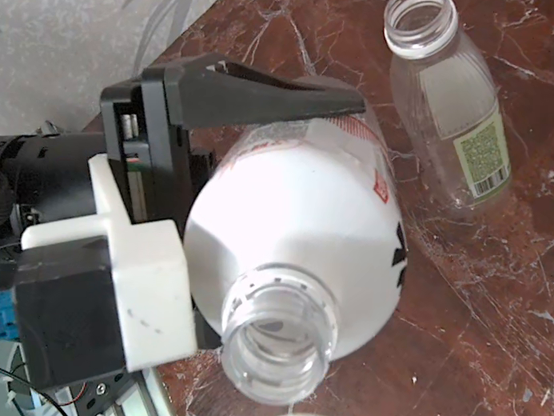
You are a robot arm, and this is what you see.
1. How far is the point at (x=520, y=174) located from the point at (x=185, y=287)?
A: 23.7 cm B: 36.0 cm
B
2. Of the two, the point at (x=536, y=13) and the point at (x=185, y=287), which is closest to the camera?
A: the point at (x=185, y=287) B: the point at (x=536, y=13)
A
3. Distance from camera to the point at (x=79, y=68): does it exceed 40 cm?
A: No B: Yes
B
